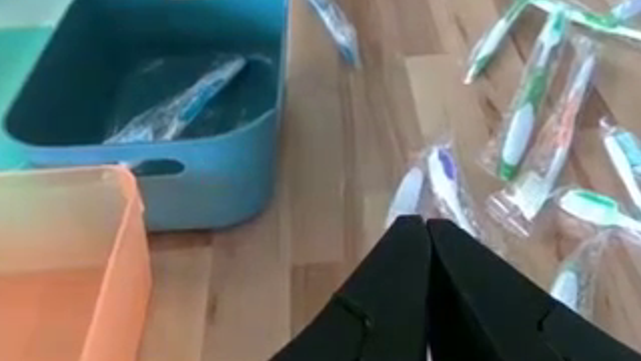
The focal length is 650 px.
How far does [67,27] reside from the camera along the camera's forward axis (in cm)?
41.8

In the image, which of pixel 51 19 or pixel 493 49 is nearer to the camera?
pixel 493 49

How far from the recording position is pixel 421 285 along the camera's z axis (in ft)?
0.261

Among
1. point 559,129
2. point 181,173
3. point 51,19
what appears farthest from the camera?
point 51,19

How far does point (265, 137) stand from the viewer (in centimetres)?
34.3

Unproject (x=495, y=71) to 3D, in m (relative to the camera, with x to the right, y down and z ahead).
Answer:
(0.131, -0.082, 0.474)

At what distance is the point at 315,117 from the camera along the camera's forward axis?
45.5 cm

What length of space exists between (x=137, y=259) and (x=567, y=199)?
0.781ft

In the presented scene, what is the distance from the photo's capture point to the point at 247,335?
332 mm

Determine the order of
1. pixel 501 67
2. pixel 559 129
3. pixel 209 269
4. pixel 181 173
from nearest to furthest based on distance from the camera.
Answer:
pixel 181 173
pixel 209 269
pixel 559 129
pixel 501 67

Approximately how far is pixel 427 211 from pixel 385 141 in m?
0.072

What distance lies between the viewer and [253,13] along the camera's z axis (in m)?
0.483

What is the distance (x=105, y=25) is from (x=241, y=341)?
0.869ft

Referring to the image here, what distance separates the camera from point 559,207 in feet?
1.204

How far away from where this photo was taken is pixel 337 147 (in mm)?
429

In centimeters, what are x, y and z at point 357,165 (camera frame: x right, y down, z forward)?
(2.4, -1.0, 41.4)

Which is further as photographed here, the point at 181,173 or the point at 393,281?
the point at 181,173

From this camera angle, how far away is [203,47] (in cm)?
50.2

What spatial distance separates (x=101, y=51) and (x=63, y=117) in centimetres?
8.2

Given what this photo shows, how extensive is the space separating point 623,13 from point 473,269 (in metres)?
0.501

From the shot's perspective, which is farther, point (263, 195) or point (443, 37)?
point (443, 37)

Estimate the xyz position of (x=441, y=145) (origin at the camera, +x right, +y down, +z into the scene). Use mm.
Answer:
(79, -23, 419)

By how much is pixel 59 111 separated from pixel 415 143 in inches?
8.72
